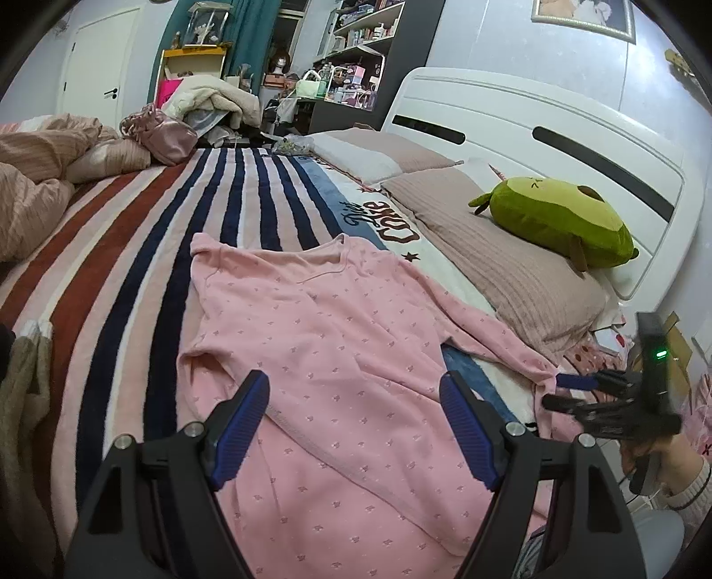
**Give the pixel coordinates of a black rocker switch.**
Not found

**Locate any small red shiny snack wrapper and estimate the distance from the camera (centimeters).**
Not visible

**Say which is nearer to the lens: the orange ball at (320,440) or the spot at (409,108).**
Not in this picture

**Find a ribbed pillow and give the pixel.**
(503,263)

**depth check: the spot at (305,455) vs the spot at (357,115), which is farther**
The spot at (357,115)

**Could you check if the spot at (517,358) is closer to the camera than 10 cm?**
No

